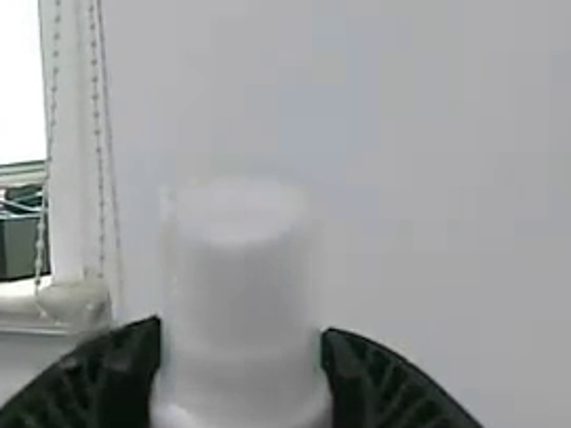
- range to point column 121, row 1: 25.5 inches.
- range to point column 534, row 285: 20.9 inches.
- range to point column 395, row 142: 22.1 inches.
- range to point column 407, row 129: 21.9 inches.
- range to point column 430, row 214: 22.0 inches.
